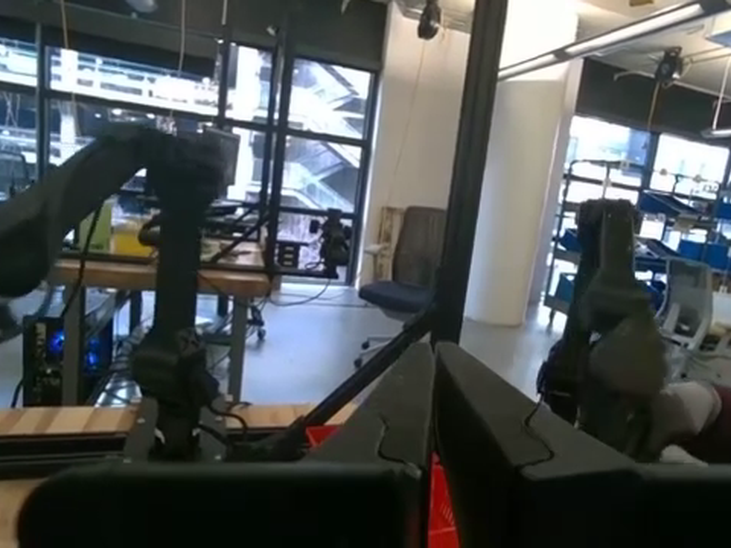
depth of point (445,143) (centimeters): 464
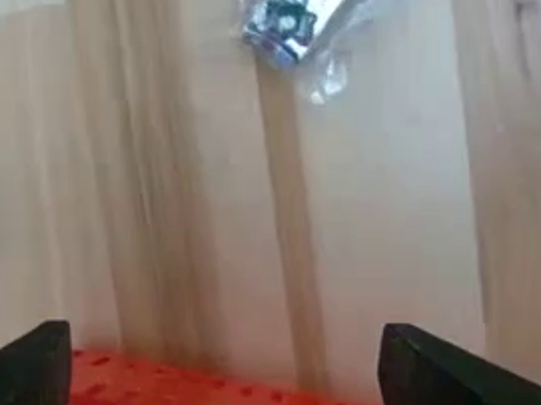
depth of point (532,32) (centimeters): 14
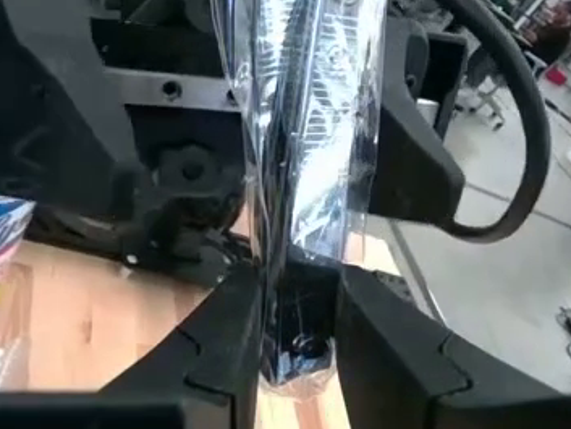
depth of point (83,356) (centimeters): 46
